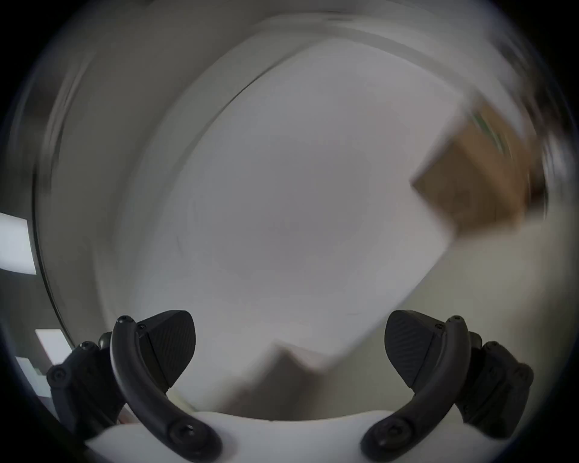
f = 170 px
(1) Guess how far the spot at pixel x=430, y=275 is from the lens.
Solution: 83.9 cm
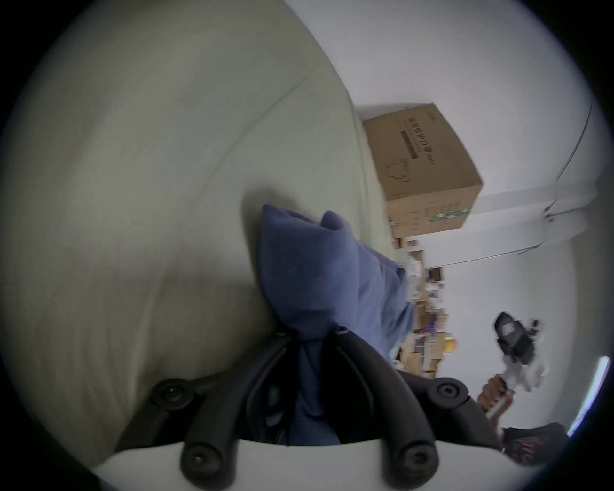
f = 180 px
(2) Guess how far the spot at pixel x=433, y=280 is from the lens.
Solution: 251.6 cm
